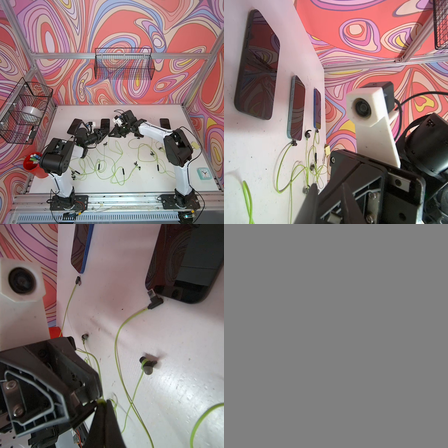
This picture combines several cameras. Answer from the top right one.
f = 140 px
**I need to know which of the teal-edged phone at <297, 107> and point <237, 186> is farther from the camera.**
the teal-edged phone at <297, 107>

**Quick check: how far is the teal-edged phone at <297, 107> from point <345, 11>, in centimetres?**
35.6 cm

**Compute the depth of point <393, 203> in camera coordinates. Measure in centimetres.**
14.0 cm

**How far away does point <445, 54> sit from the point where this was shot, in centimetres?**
77.3 cm

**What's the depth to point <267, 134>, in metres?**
0.227 m

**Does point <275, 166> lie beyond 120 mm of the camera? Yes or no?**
yes

